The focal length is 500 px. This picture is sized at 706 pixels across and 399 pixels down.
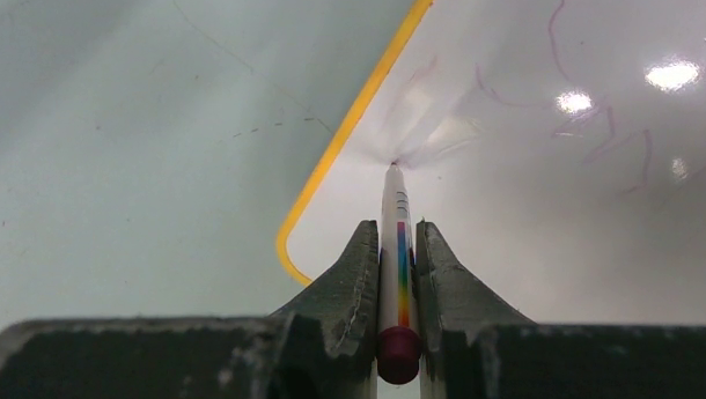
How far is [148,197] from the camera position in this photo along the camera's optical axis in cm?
30.7

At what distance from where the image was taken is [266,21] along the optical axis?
32.8 cm

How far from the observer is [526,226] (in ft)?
0.731

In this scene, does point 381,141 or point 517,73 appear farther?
point 381,141

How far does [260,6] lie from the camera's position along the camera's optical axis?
12.97 inches

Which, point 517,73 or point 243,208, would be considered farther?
point 243,208

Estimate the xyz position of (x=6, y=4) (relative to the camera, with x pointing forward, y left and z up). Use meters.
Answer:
(0.311, 0.206, 0.117)

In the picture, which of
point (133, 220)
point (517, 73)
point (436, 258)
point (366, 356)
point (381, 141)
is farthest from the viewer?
point (133, 220)

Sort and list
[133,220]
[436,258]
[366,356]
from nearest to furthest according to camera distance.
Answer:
1. [366,356]
2. [436,258]
3. [133,220]

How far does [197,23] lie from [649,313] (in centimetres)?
30.9

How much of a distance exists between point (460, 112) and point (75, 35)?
0.247 meters

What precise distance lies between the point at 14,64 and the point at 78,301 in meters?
0.144

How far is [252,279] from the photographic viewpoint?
0.308m

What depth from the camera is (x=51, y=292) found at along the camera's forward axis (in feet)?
0.968

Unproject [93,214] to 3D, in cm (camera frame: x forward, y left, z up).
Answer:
(30.3, 14.9, -0.8)

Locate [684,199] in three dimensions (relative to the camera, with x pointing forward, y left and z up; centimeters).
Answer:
(19.4, -13.8, 0.0)

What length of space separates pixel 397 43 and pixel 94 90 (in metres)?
0.207

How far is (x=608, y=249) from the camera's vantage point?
0.217 metres

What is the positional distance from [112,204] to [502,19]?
0.795 ft

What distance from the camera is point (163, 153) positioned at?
311 millimetres

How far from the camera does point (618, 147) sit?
19.2 centimetres

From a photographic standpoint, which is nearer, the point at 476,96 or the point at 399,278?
the point at 399,278

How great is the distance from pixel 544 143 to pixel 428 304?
0.451ft
